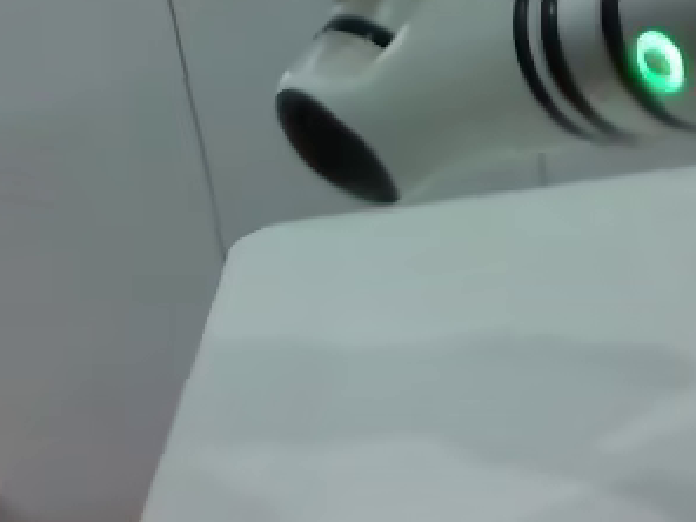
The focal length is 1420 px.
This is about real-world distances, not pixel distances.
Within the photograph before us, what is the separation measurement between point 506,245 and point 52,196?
106.2cm

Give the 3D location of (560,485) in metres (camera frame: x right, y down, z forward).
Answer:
(0.073, 0.077, 0.492)

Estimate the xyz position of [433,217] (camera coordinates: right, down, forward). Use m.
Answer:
(0.045, -0.023, 0.735)

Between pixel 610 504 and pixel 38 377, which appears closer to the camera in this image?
pixel 610 504

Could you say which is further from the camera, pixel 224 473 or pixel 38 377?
pixel 38 377

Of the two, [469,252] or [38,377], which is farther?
[38,377]

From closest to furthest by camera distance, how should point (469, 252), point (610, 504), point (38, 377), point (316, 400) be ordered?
1. point (610, 504)
2. point (316, 400)
3. point (469, 252)
4. point (38, 377)

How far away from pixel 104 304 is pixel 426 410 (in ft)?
3.944

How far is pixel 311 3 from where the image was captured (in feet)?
4.961

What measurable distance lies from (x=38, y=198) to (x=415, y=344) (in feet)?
3.714

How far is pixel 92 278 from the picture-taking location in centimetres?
169.9

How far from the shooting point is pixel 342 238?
729mm

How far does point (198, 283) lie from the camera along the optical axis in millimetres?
1686

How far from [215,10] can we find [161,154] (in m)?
0.190

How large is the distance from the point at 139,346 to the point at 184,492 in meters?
1.220

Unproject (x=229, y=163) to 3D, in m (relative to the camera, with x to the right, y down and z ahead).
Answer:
(-0.134, -0.110, 1.600)

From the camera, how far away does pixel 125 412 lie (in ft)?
5.807

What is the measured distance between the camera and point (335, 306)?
65.3cm

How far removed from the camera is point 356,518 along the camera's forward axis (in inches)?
19.40

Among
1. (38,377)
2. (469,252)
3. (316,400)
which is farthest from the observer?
(38,377)

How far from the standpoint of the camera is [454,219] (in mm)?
729

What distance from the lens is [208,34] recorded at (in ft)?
5.046

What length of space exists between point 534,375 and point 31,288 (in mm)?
1234
